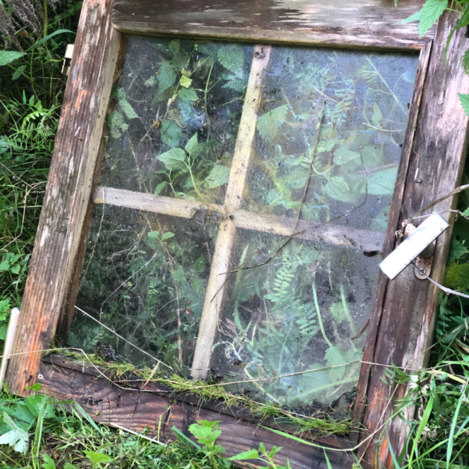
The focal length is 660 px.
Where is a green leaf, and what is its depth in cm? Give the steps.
Location: (48, 38)
Opposite edges: (25, 50), (69, 29)
Size in the image = sqrt((69 - 25)^2 + (50 - 29)^2) = 49 px
Physical size: about 9.4 cm
Distance from the camera = focal length * physical size / size in the image = 660 * 9.4 / 49 = 126.6 cm
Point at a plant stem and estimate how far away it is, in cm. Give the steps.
Location: (319, 313)
Opposite edges: (314, 272), (329, 346)
Size in the image = sqrt((329 - 314)^2 + (346 - 272)^2) = 76 px
Physical size: about 11.7 cm
Distance from the camera = focal length * physical size / size in the image = 660 * 11.7 / 76 = 101.6 cm
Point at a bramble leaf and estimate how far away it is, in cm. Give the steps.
Location: (271, 121)
Opposite edges: (260, 135), (286, 105)
Size in the image = sqrt((286 - 260)^2 + (135 - 105)^2) = 40 px
Physical size: about 6.4 cm
Distance from the camera = focal length * physical size / size in the image = 660 * 6.4 / 40 = 105.6 cm
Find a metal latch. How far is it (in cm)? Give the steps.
Location: (416, 248)
Opposite edges: (388, 276), (444, 219)
Size in the image = sqrt((444 - 388)^2 + (276 - 219)^2) = 80 px
Physical size: about 10.9 cm
Distance from the camera = focal length * physical size / size in the image = 660 * 10.9 / 80 = 89.9 cm
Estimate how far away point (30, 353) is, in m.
1.129
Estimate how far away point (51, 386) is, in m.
1.105
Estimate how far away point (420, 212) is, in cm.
96.4
